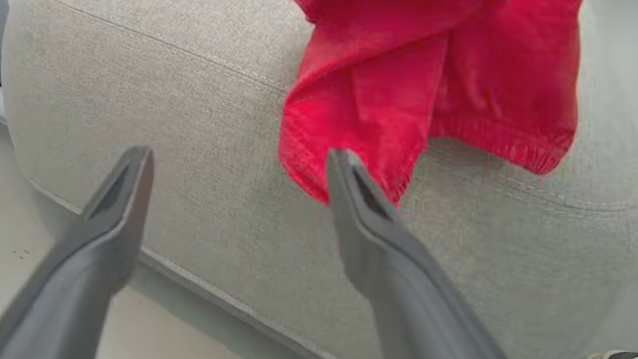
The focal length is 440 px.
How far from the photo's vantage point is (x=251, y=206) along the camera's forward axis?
1.036ft

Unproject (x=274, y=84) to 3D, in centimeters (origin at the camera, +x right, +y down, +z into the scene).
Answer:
(-2.9, -6.5, 29.3)

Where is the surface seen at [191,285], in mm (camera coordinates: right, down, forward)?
(-128, 109, 439)

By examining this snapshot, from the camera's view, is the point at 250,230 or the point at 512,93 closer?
the point at 512,93

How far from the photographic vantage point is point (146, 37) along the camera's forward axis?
0.301 m

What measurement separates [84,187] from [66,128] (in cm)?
6.4

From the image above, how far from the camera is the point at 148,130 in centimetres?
31.1

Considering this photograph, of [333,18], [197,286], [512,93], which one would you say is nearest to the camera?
[333,18]

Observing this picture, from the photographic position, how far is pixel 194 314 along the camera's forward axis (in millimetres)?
500

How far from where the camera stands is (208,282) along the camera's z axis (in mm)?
398

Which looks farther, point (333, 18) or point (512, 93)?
point (512, 93)

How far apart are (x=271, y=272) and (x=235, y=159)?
0.101 m

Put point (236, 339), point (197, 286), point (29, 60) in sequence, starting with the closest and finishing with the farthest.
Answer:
1. point (29, 60)
2. point (197, 286)
3. point (236, 339)

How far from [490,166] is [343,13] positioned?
14.0 cm

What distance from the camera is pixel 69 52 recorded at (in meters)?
0.309

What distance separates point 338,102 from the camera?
8.48 inches

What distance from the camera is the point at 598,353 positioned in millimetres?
592

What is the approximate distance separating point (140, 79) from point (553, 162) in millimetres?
261

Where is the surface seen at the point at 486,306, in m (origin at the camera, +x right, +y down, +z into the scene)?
(0.103, 0.079, 0.308)

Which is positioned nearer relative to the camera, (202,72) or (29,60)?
(202,72)

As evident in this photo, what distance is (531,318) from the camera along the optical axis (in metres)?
0.310

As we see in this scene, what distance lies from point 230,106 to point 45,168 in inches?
9.14

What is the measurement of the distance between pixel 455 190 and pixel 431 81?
101mm
